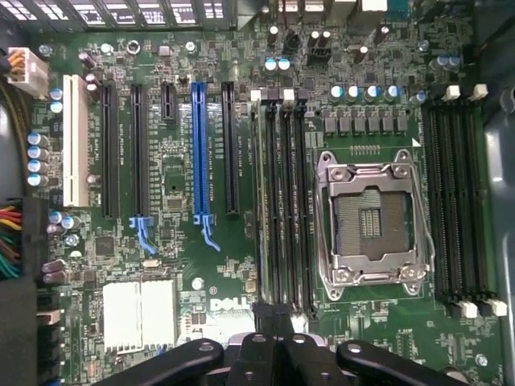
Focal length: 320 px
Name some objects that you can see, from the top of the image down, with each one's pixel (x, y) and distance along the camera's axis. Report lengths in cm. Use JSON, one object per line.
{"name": "cylindrical capacitor", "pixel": [382, 32], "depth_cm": 21.9}
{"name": "cylindrical capacitor", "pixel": [272, 37], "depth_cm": 21.8}
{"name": "cylindrical capacitor", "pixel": [361, 53], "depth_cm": 21.8}
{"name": "cylindrical capacitor", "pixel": [85, 59], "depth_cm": 20.9}
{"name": "white plastic connector", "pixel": [34, 80], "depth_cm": 20.0}
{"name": "cylindrical capacitor", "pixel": [391, 92], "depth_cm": 22.0}
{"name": "white plastic connector", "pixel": [75, 93], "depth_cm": 20.4}
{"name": "cylindrical capacitor", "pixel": [371, 94], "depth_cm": 21.9}
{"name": "cylindrical capacitor", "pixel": [352, 95], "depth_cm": 21.8}
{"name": "black expansion slot", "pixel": [109, 105], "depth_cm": 21.4}
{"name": "black memory slot", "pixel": [229, 128], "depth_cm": 21.7}
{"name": "cylindrical capacitor", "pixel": [35, 138], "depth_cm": 20.6}
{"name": "cylindrical capacitor", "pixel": [35, 152], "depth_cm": 20.5}
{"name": "cylindrical capacitor", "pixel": [34, 166], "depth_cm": 20.5}
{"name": "cylindrical capacitor", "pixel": [35, 179], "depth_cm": 20.4}
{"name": "black memory slot", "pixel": [141, 180], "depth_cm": 21.0}
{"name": "blue expansion slot", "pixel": [203, 217], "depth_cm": 20.2}
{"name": "cylindrical capacitor", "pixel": [69, 222], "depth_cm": 20.5}
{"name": "green computer motherboard", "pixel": [137, 225], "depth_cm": 20.1}
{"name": "cylindrical capacitor", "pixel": [58, 264], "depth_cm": 20.4}

